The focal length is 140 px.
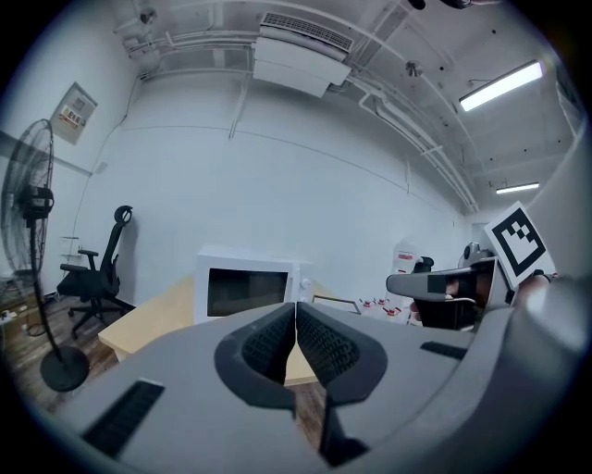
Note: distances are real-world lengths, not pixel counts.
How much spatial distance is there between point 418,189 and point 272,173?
273.3cm

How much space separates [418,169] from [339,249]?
2586mm

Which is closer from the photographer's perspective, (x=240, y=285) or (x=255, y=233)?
(x=240, y=285)

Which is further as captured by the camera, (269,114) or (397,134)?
(397,134)

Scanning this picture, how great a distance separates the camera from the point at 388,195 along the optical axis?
1.86 m

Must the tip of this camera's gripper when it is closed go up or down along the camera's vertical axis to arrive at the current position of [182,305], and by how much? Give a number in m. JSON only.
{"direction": "down", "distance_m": 0.264}

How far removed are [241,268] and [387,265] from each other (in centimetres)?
207.2

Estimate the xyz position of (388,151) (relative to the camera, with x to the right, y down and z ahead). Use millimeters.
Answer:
(1567, -1422, 1926)

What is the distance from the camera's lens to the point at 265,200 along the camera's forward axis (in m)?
1.39

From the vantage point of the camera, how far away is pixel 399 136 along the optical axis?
2.07 meters

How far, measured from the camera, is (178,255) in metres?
1.15

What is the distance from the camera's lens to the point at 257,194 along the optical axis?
1.36 m

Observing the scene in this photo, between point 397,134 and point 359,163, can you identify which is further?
point 397,134

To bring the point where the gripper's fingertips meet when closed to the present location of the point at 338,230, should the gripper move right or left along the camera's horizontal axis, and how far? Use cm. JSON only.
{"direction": "right", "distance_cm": 48.6}

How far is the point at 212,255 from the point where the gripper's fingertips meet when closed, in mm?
408

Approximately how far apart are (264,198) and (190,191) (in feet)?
2.52

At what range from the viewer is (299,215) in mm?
1475

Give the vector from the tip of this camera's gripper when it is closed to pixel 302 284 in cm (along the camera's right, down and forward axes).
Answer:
(1.7, 15.1, 44.5)

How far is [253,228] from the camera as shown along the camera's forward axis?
135.1 centimetres

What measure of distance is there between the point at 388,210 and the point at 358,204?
0.60 meters

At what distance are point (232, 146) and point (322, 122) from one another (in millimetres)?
1230

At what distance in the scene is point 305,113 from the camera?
1536mm

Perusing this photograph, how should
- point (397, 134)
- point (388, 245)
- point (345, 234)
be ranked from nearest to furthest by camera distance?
point (345, 234) < point (388, 245) < point (397, 134)

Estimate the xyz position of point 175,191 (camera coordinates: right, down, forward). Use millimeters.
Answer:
(-1222, -445, 1133)

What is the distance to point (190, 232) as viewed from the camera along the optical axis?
1181 mm

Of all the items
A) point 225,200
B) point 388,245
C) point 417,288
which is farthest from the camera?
point 388,245

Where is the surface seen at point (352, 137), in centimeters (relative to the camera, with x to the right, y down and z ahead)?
(83.2, -142.2, 172.3)
